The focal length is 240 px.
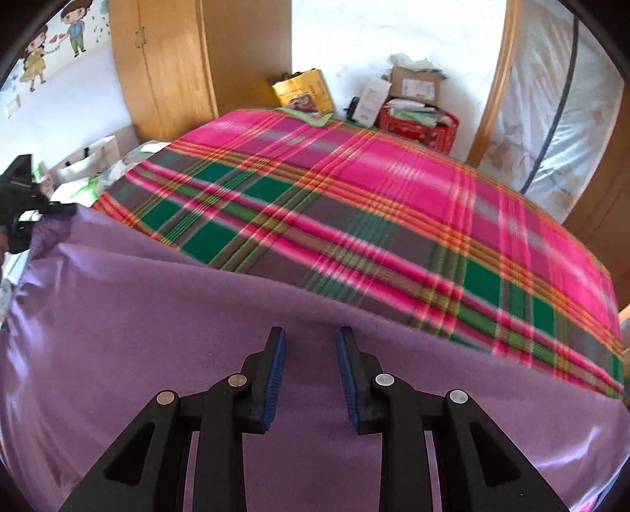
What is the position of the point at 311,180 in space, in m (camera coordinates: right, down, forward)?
(-0.003, -0.083, 0.213)

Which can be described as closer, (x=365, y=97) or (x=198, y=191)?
(x=198, y=191)

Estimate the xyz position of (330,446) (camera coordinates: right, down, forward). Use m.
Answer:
(0.007, 0.084, 0.094)

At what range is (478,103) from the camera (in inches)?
26.07

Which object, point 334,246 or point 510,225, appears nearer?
point 334,246

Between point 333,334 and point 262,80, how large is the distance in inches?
45.50

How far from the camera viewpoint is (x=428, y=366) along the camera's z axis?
0.112m

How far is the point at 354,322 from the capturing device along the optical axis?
12.3 centimetres

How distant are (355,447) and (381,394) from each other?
0.050 meters

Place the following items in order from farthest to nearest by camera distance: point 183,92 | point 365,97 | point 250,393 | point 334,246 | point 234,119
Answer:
point 365,97
point 183,92
point 234,119
point 334,246
point 250,393

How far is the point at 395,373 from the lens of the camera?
11.2 centimetres

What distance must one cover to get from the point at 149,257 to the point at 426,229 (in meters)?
0.218

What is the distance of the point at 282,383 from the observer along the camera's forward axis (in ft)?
0.367

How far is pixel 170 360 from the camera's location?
0.374ft

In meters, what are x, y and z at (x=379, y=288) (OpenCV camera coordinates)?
(0.041, 0.011, 0.149)

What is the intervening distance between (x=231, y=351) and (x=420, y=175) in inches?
9.40

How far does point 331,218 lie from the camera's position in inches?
7.26

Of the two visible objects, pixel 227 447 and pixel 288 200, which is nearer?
pixel 227 447

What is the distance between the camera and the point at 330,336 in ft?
0.403

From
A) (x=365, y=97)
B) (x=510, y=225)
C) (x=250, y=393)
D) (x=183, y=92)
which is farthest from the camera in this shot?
(x=365, y=97)

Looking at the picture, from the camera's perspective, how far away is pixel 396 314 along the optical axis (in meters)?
0.138

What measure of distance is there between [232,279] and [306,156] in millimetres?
172

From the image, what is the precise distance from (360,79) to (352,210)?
3.534 ft
